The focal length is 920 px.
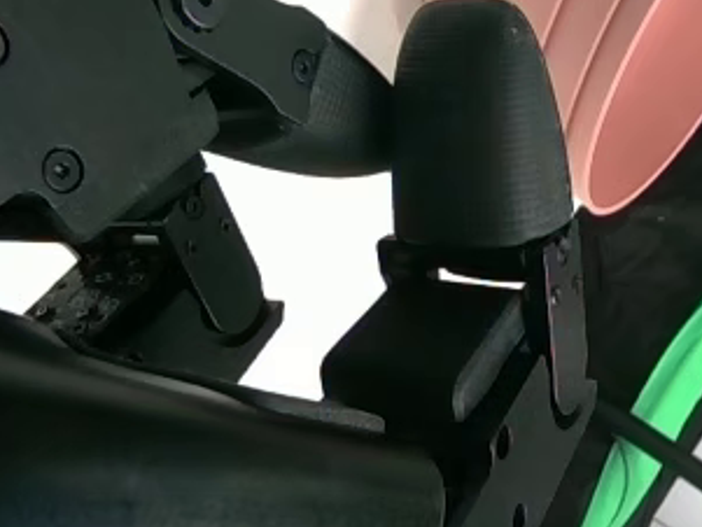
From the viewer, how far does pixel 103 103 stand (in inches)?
3.28

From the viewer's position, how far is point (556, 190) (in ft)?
0.411

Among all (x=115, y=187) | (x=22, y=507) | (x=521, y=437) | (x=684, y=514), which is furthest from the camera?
(x=684, y=514)

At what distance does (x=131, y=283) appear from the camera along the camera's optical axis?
0.400 ft

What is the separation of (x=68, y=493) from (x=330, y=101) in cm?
6.3

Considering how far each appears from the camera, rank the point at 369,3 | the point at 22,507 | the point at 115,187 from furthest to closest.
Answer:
the point at 369,3
the point at 115,187
the point at 22,507

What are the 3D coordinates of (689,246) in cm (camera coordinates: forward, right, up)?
(87.1, 33.2, 1.7)

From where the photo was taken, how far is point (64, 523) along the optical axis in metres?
0.063

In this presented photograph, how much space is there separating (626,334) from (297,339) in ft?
2.006

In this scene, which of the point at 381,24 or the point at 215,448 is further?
the point at 381,24

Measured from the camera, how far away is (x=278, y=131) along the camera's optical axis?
0.108 meters

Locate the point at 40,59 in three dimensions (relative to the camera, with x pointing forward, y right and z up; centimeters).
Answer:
(7.8, -2.5, 1.7)

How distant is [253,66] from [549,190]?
4.6 centimetres

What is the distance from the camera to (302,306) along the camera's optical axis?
0.342 metres

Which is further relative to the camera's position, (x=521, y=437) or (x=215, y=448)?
(x=521, y=437)

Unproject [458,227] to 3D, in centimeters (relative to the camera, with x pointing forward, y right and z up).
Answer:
(12.6, 1.5, 0.5)

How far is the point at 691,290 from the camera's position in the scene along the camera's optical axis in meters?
0.866

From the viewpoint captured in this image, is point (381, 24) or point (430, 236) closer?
point (430, 236)

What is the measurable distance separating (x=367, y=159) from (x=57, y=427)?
68 millimetres

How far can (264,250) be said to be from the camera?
0.986ft

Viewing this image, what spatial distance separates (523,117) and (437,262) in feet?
0.082

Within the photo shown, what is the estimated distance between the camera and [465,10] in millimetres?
124
